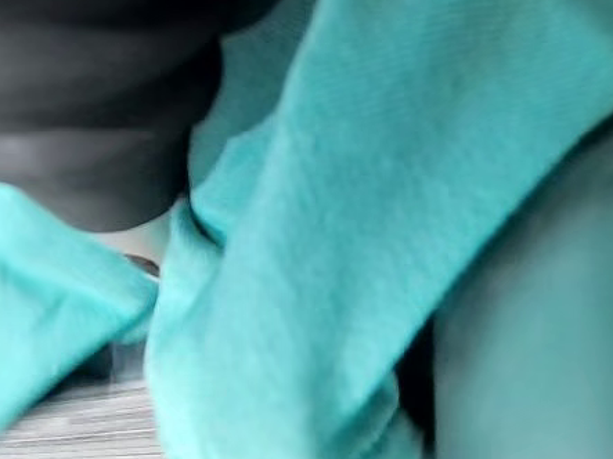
Who's farther from the camera here, the spot at <480, 313> or the spot at <480, 36>? Return JSON.
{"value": "spot at <480, 313>"}
distance camera the spot at <604, 35>
Use mm. Return JSON.
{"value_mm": 71}
is the spot at <249, 338> further away than 200 mm from cam
Return JSON.
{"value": false}
what depth is the spot at <415, 67> at
Use mm. Return JSON.
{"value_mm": 69}
Guess how far the spot at <496, 365> is from the lens. Use mm. Return JSON.
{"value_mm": 95}
Is the gap between the camera and the spot at <246, 434> smaller than 60 mm? Return JSON.
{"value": false}
The spot at <496, 365> is how far from the spot at <246, 434>? Use mm. Return JSON.
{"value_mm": 56}
how far is the spot at <604, 35> from the spot at <480, 36> in real life
Use mm. Return JSON.
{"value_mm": 22}
